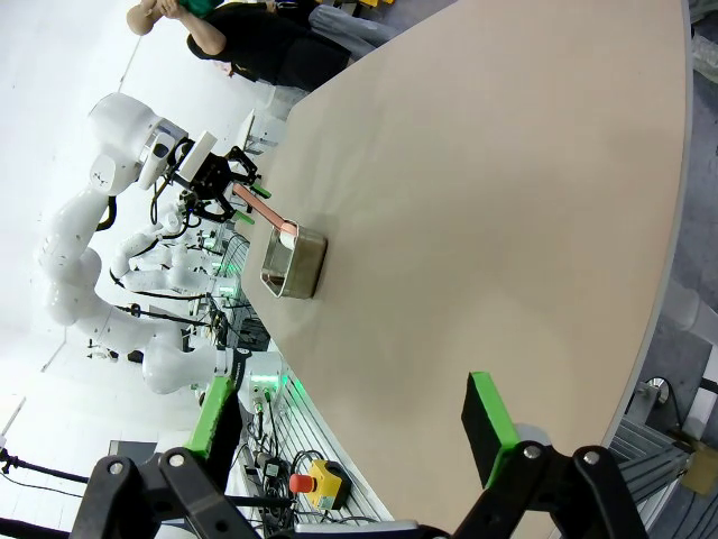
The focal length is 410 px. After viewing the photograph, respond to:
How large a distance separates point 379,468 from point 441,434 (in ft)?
0.340

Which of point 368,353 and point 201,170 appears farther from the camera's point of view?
point 201,170

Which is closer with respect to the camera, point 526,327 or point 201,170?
point 526,327

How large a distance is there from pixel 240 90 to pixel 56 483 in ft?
15.841

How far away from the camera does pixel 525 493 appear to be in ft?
0.254

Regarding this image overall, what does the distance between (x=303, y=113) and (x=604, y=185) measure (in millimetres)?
934

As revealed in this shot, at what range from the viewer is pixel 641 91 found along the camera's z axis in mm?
213

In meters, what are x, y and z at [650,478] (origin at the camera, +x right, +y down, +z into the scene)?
(0.508, 0.353, 0.516)

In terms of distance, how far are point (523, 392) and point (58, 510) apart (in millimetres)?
4132

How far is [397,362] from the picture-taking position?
41.1 centimetres

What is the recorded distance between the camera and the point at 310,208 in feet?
2.582

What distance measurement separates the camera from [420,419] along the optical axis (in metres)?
0.358

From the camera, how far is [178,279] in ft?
6.781

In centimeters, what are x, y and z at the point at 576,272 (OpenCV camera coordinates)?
(14.6, -0.3, 24.8)

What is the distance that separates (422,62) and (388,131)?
0.365ft

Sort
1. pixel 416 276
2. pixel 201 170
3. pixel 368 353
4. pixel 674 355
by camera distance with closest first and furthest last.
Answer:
pixel 416 276
pixel 368 353
pixel 201 170
pixel 674 355

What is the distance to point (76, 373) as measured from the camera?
4.271 metres

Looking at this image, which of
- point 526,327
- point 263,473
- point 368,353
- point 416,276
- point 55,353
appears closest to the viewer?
point 526,327

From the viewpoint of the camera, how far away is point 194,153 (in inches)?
21.18

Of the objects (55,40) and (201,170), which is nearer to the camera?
(201,170)

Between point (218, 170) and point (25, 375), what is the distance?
5.164 meters

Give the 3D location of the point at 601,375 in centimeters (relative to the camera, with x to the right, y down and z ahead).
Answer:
(14.9, 6.1, 21.4)

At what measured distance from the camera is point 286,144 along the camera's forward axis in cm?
112.8
